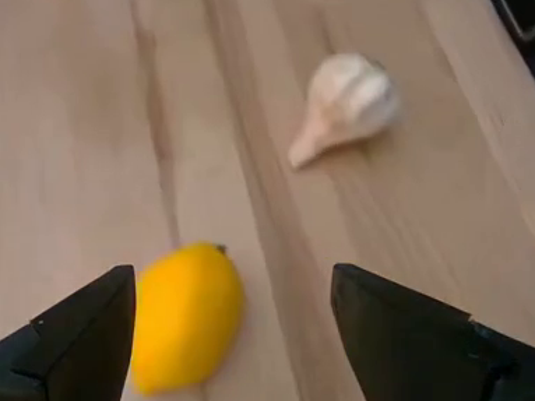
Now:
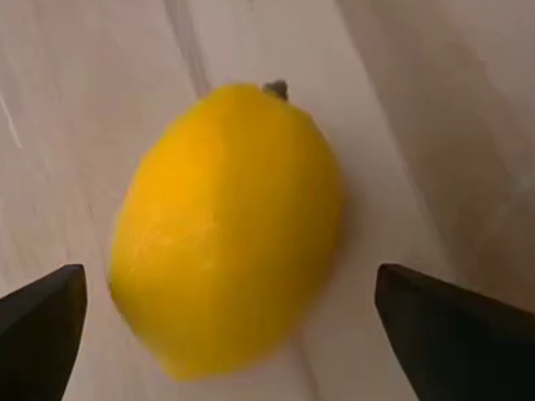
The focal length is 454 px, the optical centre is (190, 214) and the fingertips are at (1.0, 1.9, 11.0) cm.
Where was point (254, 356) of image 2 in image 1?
[184, 387]
